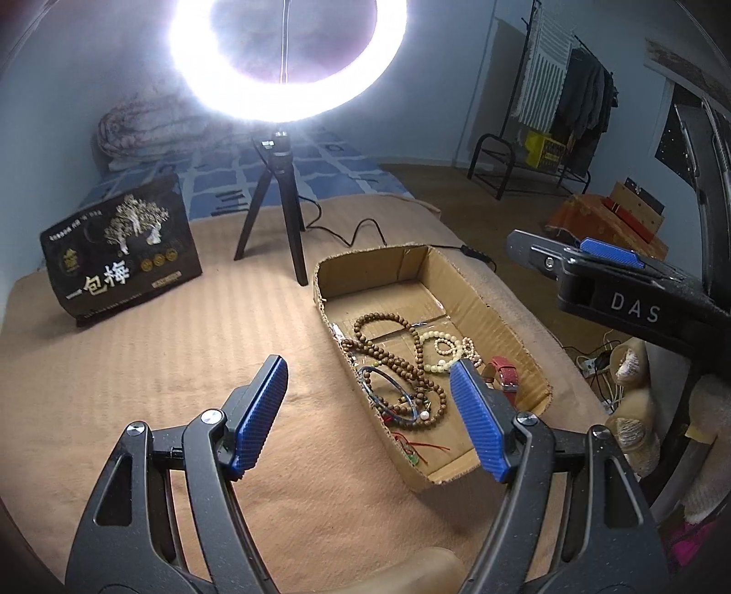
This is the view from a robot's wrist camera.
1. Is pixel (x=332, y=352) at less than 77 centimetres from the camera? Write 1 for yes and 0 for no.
1
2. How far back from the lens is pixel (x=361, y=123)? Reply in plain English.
From the viewpoint of this photo, pixel (x=361, y=123) is 154.1 centimetres away.
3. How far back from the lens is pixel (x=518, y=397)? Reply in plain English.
Pixel (x=518, y=397) sits 27.3 centimetres from the camera.
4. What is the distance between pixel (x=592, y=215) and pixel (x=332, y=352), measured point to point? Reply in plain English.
The real-world distance between pixel (x=592, y=215) and pixel (x=332, y=352) is approximately 157.7 centimetres.
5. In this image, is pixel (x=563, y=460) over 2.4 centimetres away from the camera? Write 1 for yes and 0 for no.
1
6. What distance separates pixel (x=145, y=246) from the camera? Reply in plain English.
Pixel (x=145, y=246) appears at a camera distance of 28.5 centimetres.
